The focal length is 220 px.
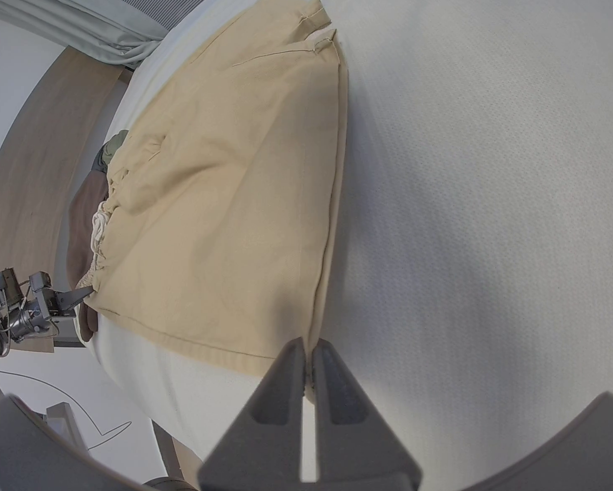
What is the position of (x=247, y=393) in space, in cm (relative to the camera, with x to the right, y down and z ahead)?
(-3.8, 9.7, 12.5)

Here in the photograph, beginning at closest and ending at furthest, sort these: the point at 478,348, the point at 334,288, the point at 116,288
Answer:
the point at 478,348
the point at 334,288
the point at 116,288

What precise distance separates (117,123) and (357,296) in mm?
997

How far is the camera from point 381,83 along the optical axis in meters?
0.106

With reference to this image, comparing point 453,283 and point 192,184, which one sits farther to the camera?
point 192,184

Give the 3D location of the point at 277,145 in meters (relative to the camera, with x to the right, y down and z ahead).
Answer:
(-0.016, -0.054, 0.109)

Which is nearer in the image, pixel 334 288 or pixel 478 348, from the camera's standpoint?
pixel 478 348

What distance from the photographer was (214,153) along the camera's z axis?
0.494ft

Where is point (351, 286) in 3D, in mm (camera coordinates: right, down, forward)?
(21, 20, 103)

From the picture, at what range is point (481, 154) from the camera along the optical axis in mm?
77

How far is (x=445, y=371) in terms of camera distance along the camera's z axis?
0.076m

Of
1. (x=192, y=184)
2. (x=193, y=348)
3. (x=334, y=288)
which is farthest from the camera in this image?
(x=192, y=184)

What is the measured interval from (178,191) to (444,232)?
0.217 metres

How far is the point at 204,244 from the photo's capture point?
15.3 centimetres

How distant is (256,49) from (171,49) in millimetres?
631

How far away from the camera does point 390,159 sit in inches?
3.94

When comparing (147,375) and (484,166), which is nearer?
(484,166)

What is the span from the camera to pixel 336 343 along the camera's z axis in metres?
0.103

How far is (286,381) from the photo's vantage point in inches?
2.60

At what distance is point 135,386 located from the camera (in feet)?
0.717

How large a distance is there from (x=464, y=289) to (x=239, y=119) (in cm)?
16.7

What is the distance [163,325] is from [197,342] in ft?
0.177

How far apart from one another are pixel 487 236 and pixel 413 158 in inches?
1.98
